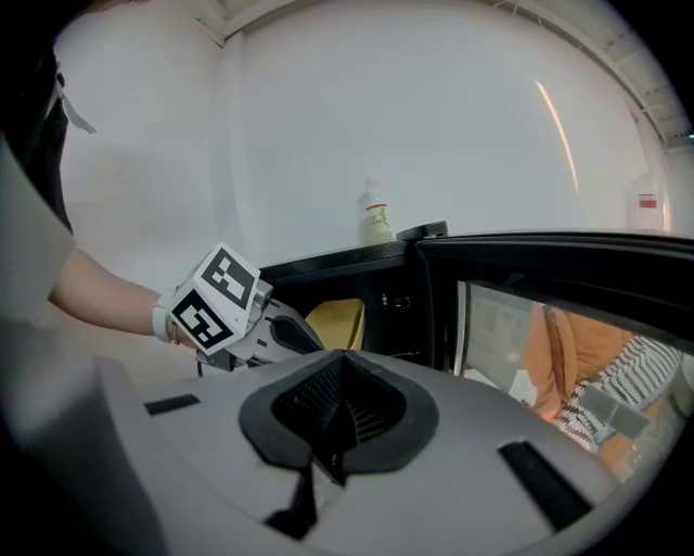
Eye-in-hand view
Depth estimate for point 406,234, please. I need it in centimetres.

21.3

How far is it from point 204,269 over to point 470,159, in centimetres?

75.7

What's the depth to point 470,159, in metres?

0.430

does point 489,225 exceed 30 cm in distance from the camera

Yes

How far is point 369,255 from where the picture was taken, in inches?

8.7

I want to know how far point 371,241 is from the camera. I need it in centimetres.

51.1

